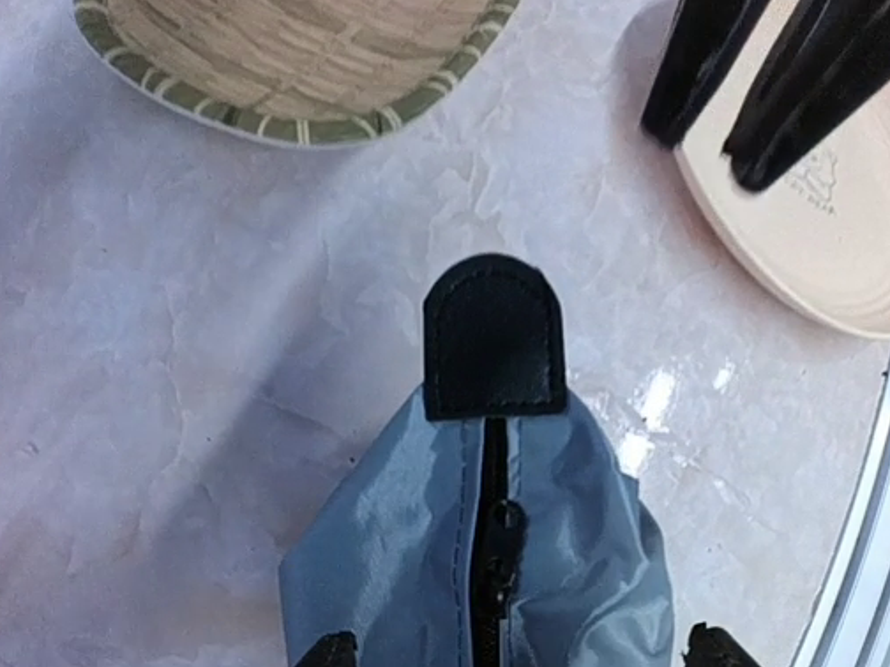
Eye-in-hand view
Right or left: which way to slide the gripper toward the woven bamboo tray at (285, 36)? left
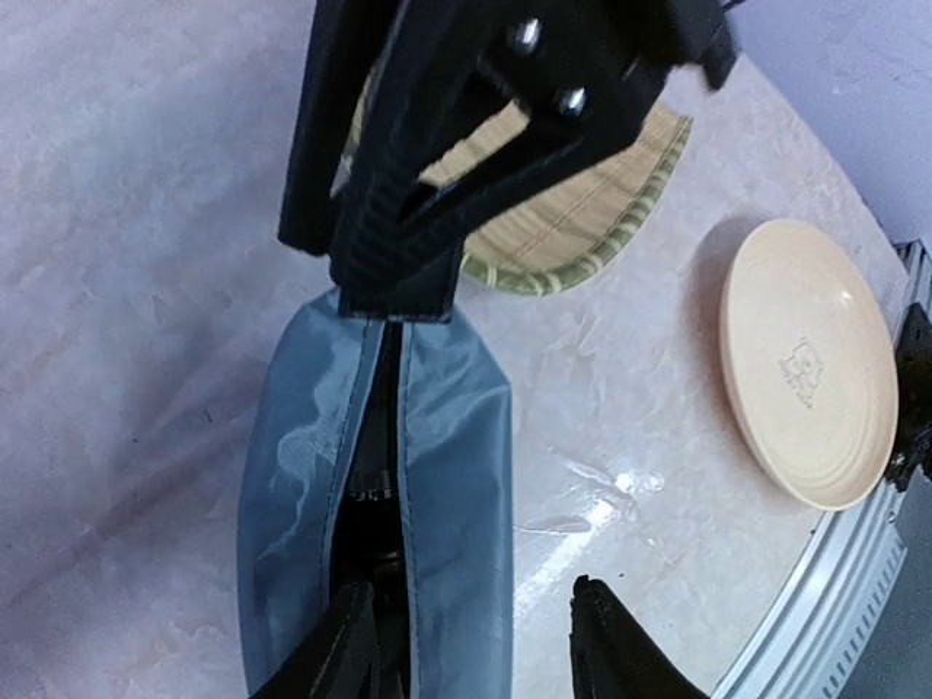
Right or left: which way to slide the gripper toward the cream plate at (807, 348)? right
